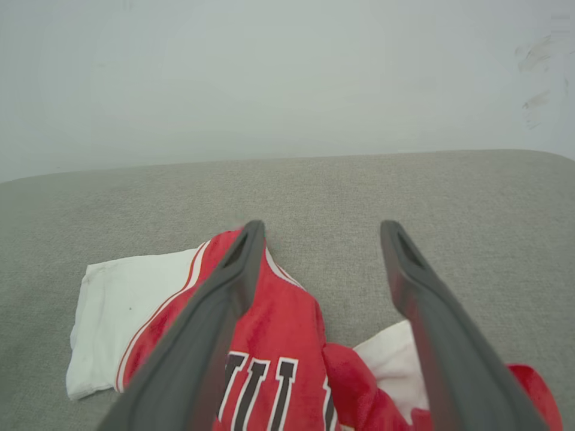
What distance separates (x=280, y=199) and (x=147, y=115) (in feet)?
1.51

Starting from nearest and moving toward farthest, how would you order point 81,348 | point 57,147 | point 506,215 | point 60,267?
point 81,348 → point 506,215 → point 60,267 → point 57,147

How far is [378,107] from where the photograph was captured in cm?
56.2

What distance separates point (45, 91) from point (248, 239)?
0.83 meters

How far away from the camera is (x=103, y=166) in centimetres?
77.4

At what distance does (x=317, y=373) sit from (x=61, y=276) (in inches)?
11.93

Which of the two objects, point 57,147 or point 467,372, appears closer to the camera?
point 467,372

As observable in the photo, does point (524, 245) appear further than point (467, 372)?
Yes

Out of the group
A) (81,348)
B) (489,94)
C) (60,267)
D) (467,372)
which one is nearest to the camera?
(467,372)

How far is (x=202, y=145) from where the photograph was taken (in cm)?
68.7

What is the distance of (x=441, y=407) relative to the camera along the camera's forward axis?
5.9 centimetres

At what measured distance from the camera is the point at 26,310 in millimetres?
299

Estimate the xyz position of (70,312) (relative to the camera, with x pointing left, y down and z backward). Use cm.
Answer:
(20.2, 9.0, -28.8)

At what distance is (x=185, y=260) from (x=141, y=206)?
0.15 m

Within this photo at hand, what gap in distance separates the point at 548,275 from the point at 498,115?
1.406 feet

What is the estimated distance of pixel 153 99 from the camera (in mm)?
640

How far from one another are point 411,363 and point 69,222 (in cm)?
44.2

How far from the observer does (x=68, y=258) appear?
34.9cm

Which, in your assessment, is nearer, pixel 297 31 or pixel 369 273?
pixel 369 273

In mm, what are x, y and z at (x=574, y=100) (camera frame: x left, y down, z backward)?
(-541, -220, -479)

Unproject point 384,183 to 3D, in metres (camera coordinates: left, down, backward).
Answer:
(-0.128, -0.043, -0.375)

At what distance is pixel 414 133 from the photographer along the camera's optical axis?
57.8 cm

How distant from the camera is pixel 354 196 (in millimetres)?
357
